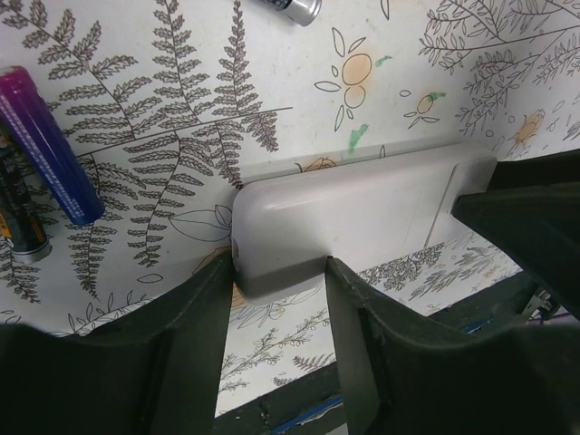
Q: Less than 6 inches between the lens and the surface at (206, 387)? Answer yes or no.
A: yes
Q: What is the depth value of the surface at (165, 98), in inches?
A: 4.1
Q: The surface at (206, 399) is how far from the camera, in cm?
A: 9.6
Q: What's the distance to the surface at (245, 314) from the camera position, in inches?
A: 6.9
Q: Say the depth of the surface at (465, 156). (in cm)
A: 16.0
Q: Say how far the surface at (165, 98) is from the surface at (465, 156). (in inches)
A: 5.1
